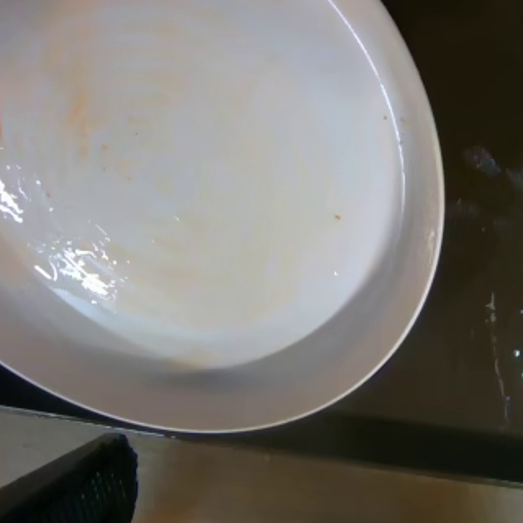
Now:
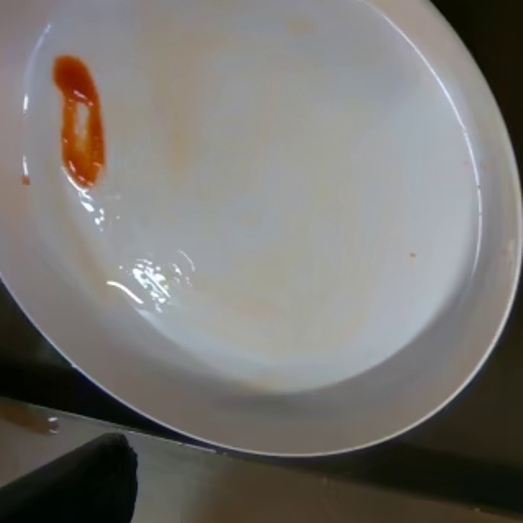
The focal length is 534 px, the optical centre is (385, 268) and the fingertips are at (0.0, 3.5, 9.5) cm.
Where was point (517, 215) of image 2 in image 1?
[437, 169]
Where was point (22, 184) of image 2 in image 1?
out of view
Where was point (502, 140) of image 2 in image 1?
[417, 89]
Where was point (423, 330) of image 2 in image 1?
[354, 294]
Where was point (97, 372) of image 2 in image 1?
[11, 358]
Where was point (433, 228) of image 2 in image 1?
[356, 188]
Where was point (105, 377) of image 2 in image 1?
[23, 364]
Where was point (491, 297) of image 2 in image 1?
[416, 256]
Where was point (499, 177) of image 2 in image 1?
[418, 131]
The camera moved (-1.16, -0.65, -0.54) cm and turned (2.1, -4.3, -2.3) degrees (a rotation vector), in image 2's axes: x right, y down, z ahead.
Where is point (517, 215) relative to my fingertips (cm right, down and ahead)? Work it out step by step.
Match in image 1: (437, 169)
Lens distortion: small
With the camera's turn undone = (437, 169) rotated by (-2.1, 4.3, 2.3) degrees = (481, 191)
Disparity in x = 481 - 517 = -36 px
Pixels from centre = 481 - 385 = 96 px
Depth = (focal length · move right - pixels from centre · move ahead) / disparity = (534 · (-1.16) - 96 · (-0.54)) / (-36) = (-619.44 - (-51.84)) / (-36) = -567.6 / (-36) = 15.8 cm
Right of the camera = (x - centre x) · depth / focal length = (517 - 385) · 15.8 / 534 = 3.9 cm
Down from the camera = (y - centre y) · depth / focal length = (215 - 268) · 15.8 / 534 = -1.6 cm
Offset = (right, down, depth) - fingertips = (3.9, -1.6, 15.8) - (0.0, 3.5, 9.5) = (3.9, -5.1, 6.3) cm
Between the fingers? no
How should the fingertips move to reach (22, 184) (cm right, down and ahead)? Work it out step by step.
Match in image 1: out of view, so can't triangulate
Depth by eye ≈ 20.3 cm
Right of the camera ≈ -14.0 cm
Down from the camera ≈ -3.2 cm
Offset = (right, down, depth) - fingertips = (-14.0, -3.2, 20.3) - (0.0, 3.5, 9.5) = (-14.0, -6.7, 10.8) cm
Between the fingers? no
